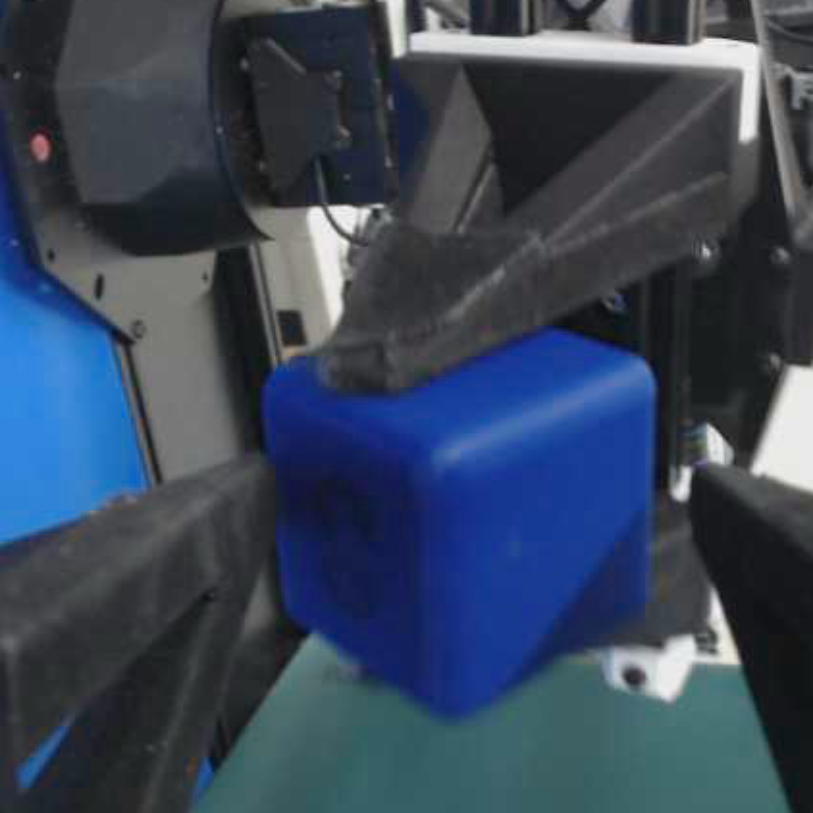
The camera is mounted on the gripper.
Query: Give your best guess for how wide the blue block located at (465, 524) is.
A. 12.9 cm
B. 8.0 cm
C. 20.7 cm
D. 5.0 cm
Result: D. 5.0 cm
